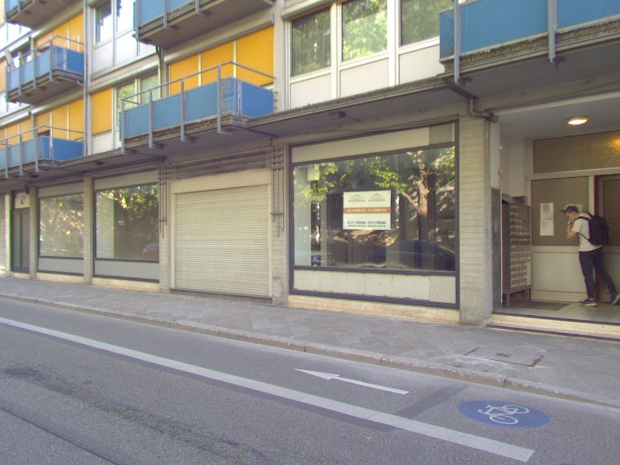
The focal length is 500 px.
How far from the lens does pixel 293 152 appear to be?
33.9ft

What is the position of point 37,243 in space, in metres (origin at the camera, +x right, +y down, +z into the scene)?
(-10.06, 0.39, 17.44)

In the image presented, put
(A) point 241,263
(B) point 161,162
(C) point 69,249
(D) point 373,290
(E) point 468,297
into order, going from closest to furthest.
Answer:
(E) point 468,297 → (D) point 373,290 → (A) point 241,263 → (B) point 161,162 → (C) point 69,249

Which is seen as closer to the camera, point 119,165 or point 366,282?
point 366,282

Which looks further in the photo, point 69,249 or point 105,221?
point 69,249

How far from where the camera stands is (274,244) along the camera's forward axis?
34.6 ft

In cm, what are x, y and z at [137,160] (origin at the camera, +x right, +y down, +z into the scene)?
(-474, -192, 1319)

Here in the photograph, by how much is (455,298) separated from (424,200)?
28.9ft

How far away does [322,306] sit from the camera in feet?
32.5

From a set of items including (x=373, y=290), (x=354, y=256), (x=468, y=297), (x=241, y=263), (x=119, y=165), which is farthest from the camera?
(x=354, y=256)

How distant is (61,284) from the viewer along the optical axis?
16.0 meters

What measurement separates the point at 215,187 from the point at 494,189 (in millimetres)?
6349

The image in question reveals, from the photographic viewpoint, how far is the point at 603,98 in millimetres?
7450

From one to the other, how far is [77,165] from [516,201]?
1141 centimetres

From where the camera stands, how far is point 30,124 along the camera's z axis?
58.6 feet

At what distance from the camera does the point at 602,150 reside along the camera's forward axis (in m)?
9.35

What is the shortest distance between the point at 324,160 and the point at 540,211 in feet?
13.8

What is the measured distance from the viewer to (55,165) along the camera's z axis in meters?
14.5

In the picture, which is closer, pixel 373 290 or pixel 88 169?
pixel 373 290

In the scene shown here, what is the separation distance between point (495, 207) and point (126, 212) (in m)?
16.4

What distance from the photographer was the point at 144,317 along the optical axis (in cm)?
963

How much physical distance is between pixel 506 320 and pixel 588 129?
394cm

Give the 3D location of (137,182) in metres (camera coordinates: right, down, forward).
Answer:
(-4.93, -1.38, 13.74)
